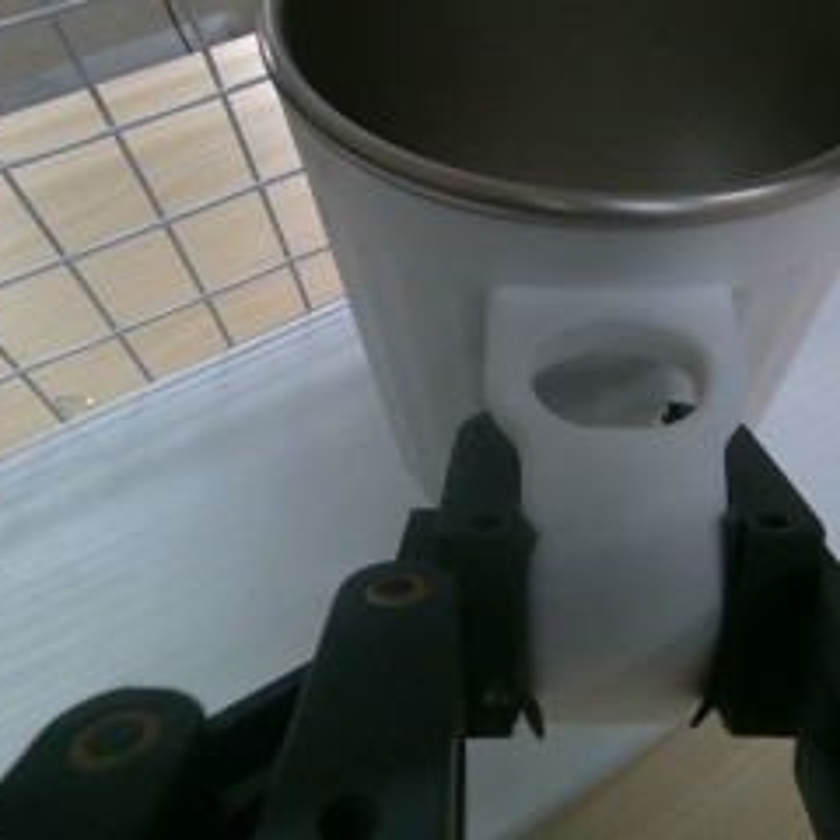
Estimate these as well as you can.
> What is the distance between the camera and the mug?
3.5 inches
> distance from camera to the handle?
3.1 inches
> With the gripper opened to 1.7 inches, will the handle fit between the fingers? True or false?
true
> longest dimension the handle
1.9 inches
